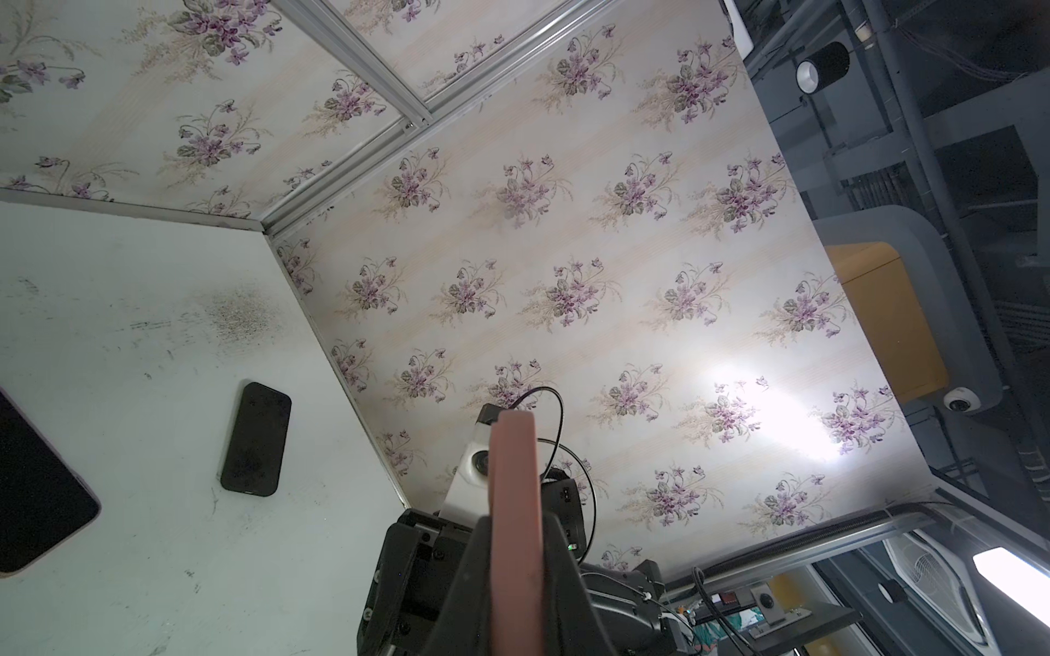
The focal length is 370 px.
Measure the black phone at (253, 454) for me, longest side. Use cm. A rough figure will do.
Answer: 15
